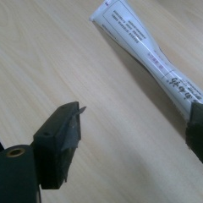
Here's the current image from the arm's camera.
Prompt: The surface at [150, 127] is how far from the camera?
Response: 0.168 metres.

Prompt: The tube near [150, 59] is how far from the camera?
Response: 0.164 metres.

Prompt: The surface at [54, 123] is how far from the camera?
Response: 0.076 metres.

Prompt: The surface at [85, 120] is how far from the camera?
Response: 0.171 metres.

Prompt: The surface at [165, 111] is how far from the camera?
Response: 0.174 metres.

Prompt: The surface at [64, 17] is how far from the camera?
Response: 0.226 metres.

